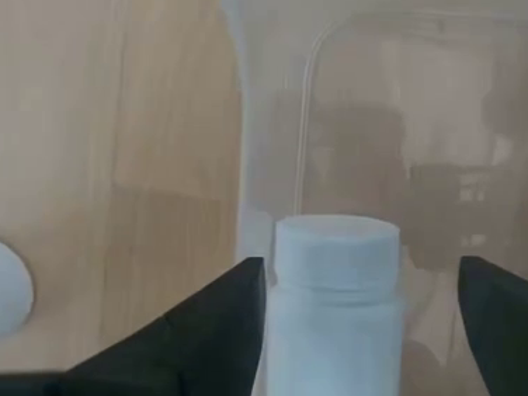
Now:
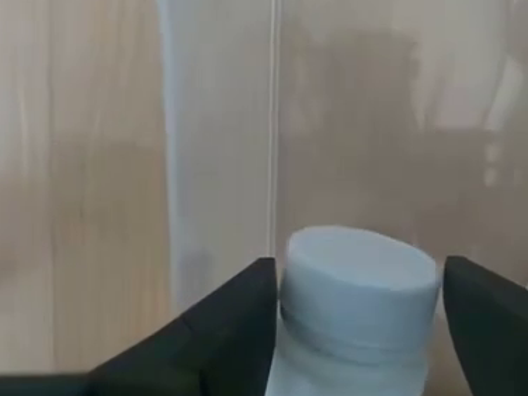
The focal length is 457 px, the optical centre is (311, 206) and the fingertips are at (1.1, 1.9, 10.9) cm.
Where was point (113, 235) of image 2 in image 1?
[156, 265]
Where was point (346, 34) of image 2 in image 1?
[350, 105]
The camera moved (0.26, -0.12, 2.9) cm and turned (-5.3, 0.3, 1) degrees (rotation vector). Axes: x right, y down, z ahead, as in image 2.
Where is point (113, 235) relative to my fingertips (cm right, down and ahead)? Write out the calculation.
Match in image 1: (156, 265)
Lens distortion: small
With the camera's turn undone = (156, 265) rotated by (5.3, -0.3, -1) degrees = (155, 225)
Shift in x = 155 − 113 = 42 px
Pixels from centre = 155 − 311 = -156 px
Depth = (focal length × move right − pixels from centre × move ahead) / shift = (457 × 0.26 − (-156) × 2.9) / 42 = (118.82 − (-452.4)) / 42 = 571.22 / 42 = 13.6 cm
Right of the camera = (x − centre x) × depth / focal length = (113 − 311) × 13.6 / 457 = -5.9 cm
Down from the camera = (y − centre y) × depth / focal length = (235 − 206) × 13.6 / 457 = 0.9 cm
From the fingertips = (right, down, depth) − fingertips = (-5.9, 0.9, 13.6) − (1.1, 1.9, 10.9) = (-7.0, -1.0, 2.7) cm
Would closing now pinch that exact spot? no
